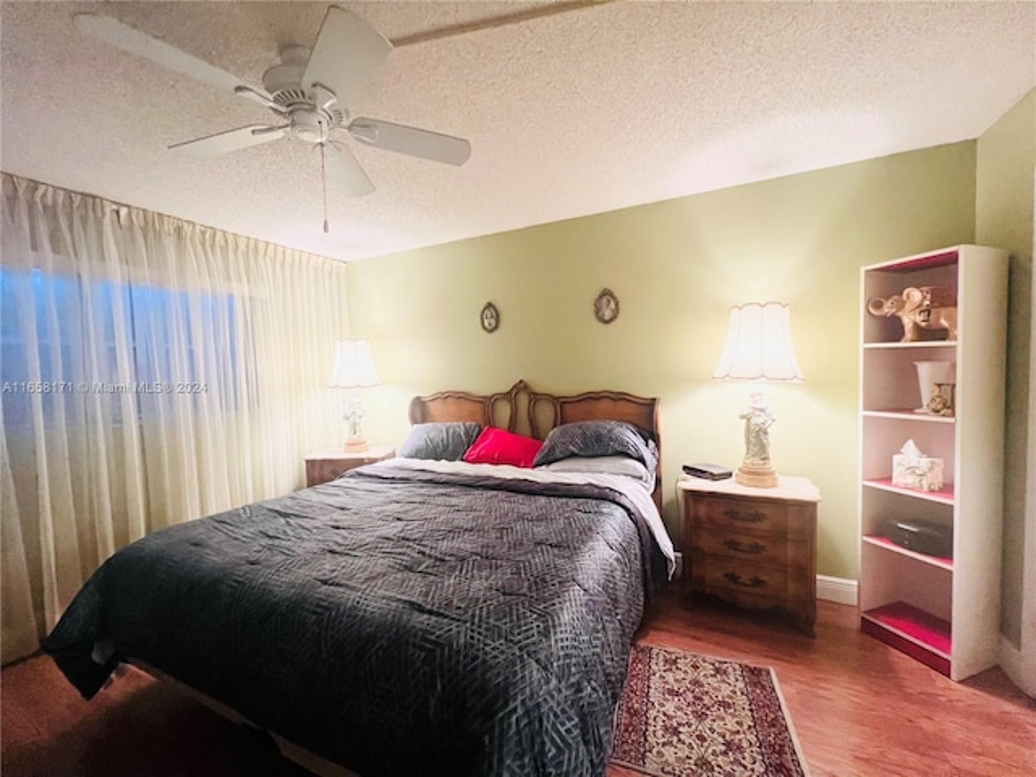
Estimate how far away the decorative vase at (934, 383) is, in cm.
191.2
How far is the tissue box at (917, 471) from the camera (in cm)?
192.9
